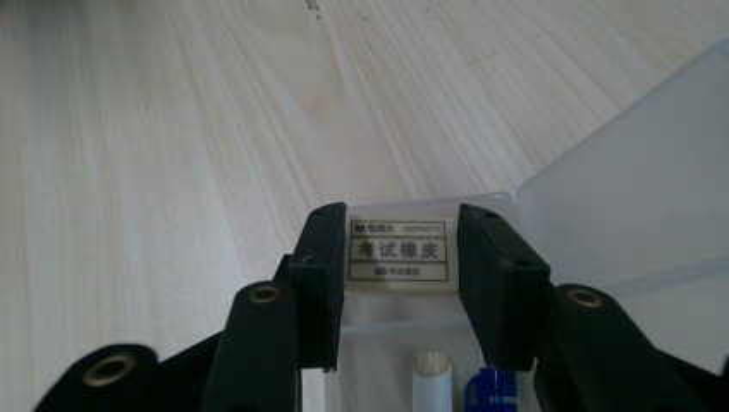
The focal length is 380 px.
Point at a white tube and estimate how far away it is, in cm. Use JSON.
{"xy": [434, 371], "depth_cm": 12.2}
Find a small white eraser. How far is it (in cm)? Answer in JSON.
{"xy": [401, 249], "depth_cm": 9.0}
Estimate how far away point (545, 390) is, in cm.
6.5
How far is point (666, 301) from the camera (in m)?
0.099
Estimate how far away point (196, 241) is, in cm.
15.5
